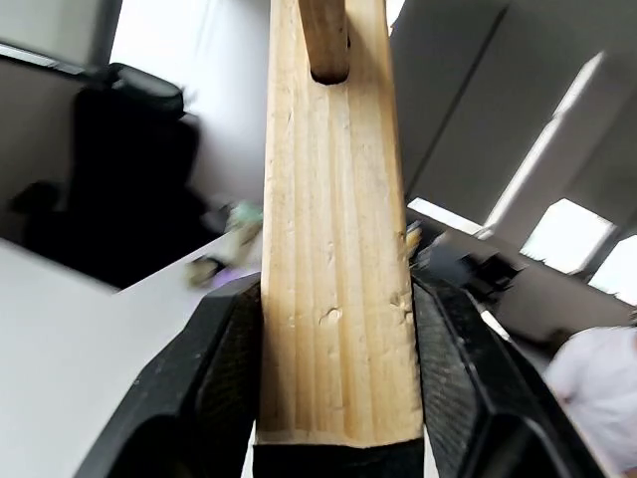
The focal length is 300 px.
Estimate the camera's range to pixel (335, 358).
I'd estimate 7.7 centimeters.
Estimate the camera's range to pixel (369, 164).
I'd estimate 8.9 centimeters.
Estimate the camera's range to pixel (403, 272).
I'd estimate 8.2 centimeters.
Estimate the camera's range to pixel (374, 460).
I'd estimate 7.2 centimeters.
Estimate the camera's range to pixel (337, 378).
I'd estimate 7.6 centimeters.
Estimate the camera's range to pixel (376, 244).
I'd estimate 8.4 centimeters.
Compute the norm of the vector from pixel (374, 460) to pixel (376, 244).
My estimate is 5.3 centimeters.
